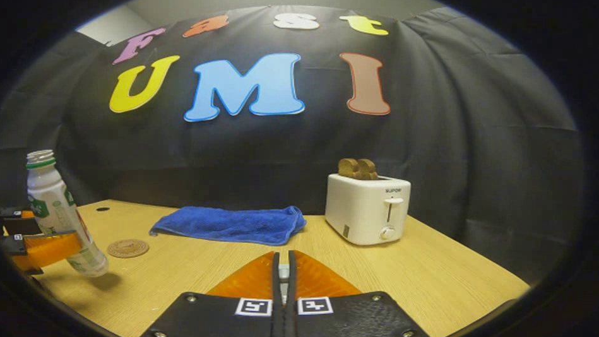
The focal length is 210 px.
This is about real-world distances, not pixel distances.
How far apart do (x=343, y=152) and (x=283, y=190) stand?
216 millimetres

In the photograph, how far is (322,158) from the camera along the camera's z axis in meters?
0.591

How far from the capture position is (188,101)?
549 millimetres

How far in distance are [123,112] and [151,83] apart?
0.160m

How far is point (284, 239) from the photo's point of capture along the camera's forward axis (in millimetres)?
389

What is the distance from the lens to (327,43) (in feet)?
1.975

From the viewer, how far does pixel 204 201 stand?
1.916ft

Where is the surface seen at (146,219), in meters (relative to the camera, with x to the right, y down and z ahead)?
(-0.426, 0.151, 0.451)

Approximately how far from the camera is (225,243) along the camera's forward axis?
366 millimetres

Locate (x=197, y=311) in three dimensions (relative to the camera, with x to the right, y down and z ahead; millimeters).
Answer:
(-36, 59, 52)

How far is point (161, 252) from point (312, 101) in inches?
22.18

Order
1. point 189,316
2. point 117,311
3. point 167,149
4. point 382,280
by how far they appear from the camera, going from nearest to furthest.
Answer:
1. point 189,316
2. point 117,311
3. point 382,280
4. point 167,149

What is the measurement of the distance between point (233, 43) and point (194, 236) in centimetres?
70.3

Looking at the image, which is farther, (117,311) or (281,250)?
(281,250)

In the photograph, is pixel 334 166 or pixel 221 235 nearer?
pixel 221 235

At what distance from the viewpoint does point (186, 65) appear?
55.8cm

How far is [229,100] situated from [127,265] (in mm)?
535

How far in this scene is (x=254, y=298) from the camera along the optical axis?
72 mm

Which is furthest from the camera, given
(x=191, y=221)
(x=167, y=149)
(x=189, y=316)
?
(x=167, y=149)

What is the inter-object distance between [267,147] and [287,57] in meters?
0.347

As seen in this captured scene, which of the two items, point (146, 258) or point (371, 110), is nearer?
point (146, 258)

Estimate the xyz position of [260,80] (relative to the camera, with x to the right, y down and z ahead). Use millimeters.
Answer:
(-102, -302, 564)

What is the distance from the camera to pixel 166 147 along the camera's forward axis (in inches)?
21.86
